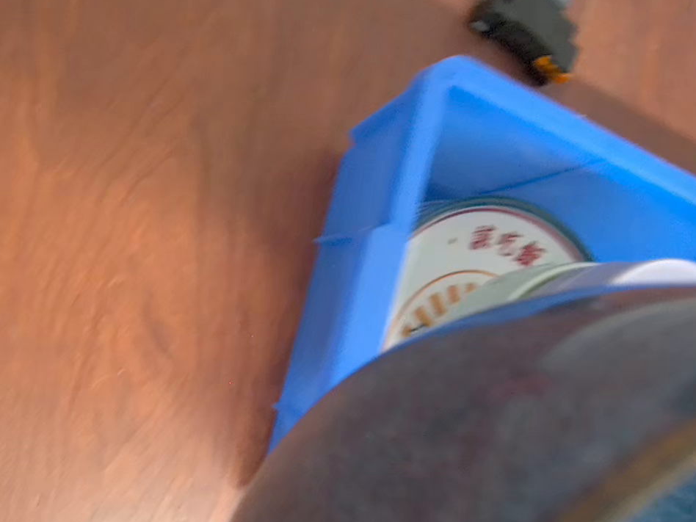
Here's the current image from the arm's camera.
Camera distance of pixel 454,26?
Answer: around 38.1 cm
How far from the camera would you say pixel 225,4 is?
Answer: around 29.9 cm
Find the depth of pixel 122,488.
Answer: around 25.5 cm
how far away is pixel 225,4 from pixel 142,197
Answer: around 11.7 cm
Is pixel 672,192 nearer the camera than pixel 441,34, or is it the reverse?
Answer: pixel 672,192
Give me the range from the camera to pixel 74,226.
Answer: around 24.9 cm
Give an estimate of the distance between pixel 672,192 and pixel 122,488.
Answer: around 33.2 cm
